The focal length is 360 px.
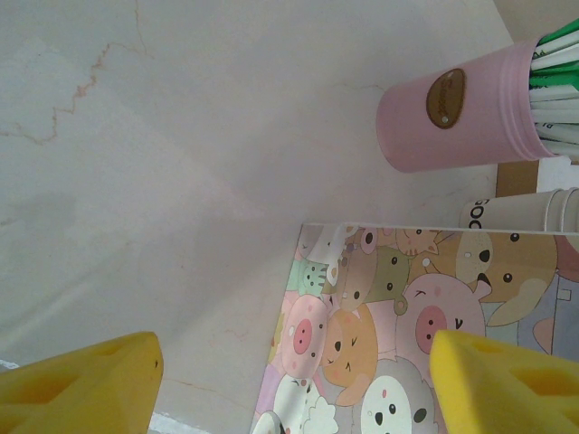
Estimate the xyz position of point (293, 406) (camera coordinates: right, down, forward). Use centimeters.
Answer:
(0.3, 15.1, 28.1)

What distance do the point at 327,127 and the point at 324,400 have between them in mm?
247

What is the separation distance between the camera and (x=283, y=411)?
0.948 ft

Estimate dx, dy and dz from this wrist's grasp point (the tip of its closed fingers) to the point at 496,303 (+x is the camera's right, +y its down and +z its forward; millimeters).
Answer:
(102, 9, 84)

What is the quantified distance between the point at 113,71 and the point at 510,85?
303 mm

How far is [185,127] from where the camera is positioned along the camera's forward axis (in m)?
0.28

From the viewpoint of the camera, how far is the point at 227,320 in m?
0.30

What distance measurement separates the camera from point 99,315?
248mm

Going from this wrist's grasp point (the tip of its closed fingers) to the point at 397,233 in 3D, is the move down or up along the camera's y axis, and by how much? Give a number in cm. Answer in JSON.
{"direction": "up", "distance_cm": 2.3}

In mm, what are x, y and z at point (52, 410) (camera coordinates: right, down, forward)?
(-39, 32, 58)

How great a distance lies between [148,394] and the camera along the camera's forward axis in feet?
0.29

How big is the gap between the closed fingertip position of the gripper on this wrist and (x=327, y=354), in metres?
0.19

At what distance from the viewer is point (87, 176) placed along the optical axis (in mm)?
243

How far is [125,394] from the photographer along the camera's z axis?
0.251ft

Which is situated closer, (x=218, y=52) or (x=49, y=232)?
(x=49, y=232)

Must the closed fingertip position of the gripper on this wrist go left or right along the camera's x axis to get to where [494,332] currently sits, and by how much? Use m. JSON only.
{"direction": "right", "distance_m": 0.099}

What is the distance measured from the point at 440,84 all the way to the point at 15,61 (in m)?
0.34

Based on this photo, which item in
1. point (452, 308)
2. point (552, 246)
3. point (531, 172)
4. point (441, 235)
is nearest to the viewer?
point (552, 246)

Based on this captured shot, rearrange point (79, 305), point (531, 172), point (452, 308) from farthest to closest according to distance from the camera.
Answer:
point (531, 172)
point (79, 305)
point (452, 308)

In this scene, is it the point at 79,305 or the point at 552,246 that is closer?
the point at 552,246

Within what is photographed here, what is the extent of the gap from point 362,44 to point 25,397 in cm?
40.9

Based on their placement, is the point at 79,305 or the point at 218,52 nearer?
the point at 79,305

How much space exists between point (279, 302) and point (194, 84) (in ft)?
0.66

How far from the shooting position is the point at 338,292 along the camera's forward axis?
0.907 ft

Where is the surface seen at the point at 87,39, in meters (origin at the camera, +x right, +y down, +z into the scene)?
(-0.139, -0.122, 0.241)

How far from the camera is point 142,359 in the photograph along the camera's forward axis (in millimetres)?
84

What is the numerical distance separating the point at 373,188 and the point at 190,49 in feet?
0.76
